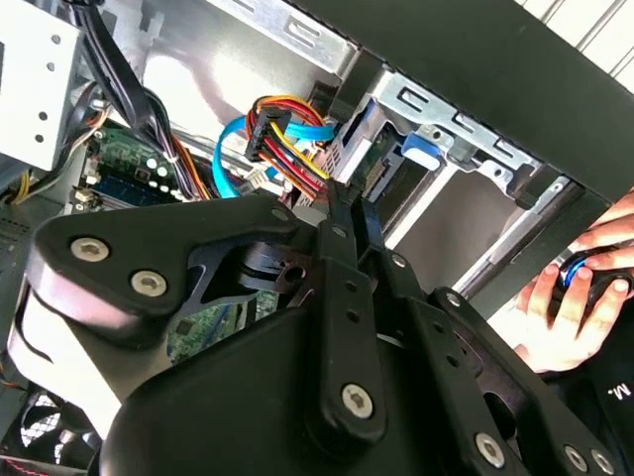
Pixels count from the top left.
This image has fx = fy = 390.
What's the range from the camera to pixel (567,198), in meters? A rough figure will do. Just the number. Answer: 0.17
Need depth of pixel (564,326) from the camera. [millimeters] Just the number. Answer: 388
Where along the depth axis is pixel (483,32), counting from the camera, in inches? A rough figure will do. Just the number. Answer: 5
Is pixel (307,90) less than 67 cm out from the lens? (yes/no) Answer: Yes
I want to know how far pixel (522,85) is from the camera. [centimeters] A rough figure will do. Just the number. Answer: 14
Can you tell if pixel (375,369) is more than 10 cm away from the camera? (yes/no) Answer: No
